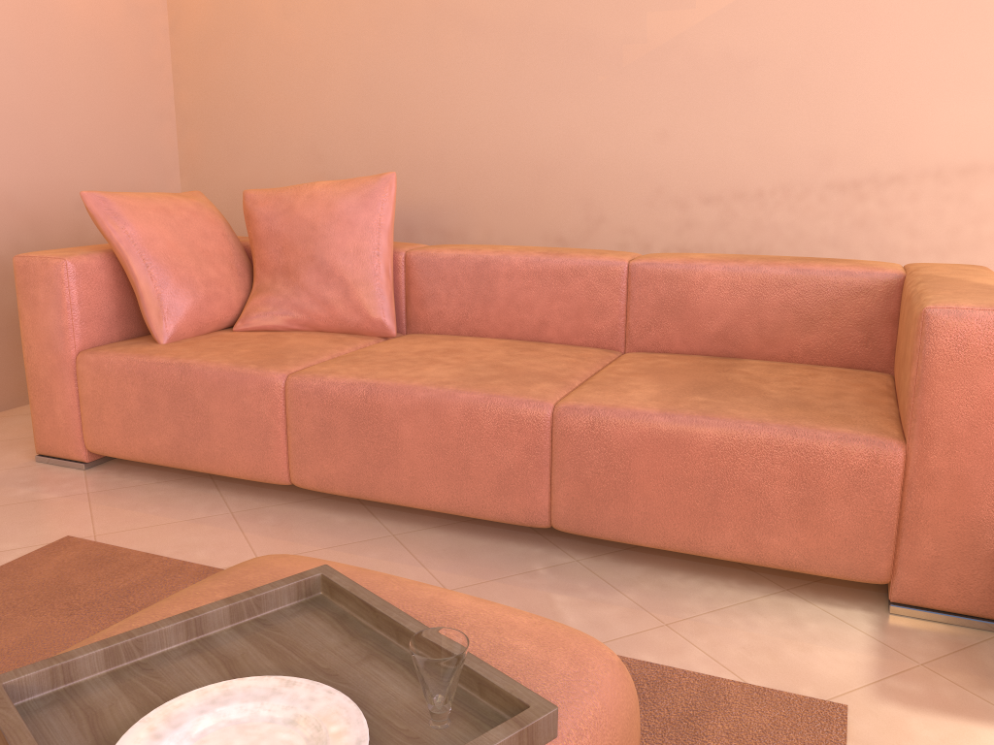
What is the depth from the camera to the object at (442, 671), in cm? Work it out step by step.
Edges: (455, 629), (431, 726)
Real size across the view ~ 10.1 cm
Apparent size = sqrt((455 - 431)**2 + (726 - 629)**2) = 100 px
Focal length ~ 860 px
Depth = focal length * real size / apparent size = 860 * 10.1 / 100 = 86.9 cm
